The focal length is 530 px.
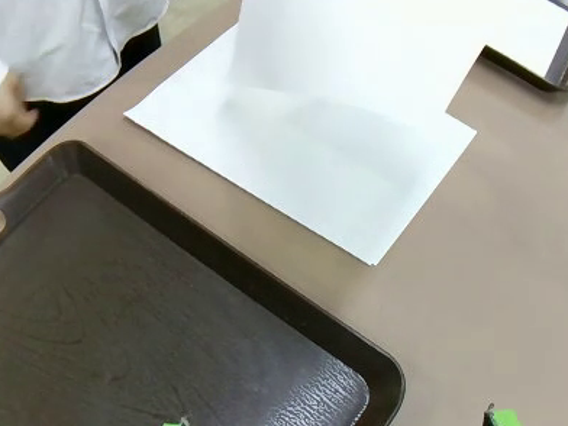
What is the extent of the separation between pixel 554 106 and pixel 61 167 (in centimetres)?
56.0

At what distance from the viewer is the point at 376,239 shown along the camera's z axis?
1.532ft

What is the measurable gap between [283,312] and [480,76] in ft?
1.270

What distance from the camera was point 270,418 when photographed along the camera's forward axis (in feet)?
1.231

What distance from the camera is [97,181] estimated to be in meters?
0.472

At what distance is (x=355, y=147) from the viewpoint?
0.520 m

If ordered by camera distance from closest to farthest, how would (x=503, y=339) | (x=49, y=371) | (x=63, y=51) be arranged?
(x=49, y=371) < (x=503, y=339) < (x=63, y=51)

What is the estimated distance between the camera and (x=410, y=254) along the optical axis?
1.516ft

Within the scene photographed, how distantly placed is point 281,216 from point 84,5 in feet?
1.349

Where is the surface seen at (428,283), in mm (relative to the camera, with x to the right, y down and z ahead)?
(127, 61, 448)

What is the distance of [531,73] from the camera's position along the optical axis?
22.49 inches

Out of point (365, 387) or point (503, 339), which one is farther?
point (503, 339)

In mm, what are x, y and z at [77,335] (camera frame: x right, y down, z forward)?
(-170, 97, 399)

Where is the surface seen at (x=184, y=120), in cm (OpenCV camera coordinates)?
(-10.1, -9.4, 52.4)

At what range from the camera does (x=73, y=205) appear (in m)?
0.462

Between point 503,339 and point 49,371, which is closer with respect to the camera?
point 49,371

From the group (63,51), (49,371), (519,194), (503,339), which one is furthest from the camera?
(63,51)

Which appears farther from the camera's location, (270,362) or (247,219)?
(247,219)

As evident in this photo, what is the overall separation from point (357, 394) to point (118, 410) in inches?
7.34

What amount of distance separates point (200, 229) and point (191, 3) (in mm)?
1610

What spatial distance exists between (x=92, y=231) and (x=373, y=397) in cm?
28.0

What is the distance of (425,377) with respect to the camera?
1.325 feet

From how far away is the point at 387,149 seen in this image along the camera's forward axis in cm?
52.1
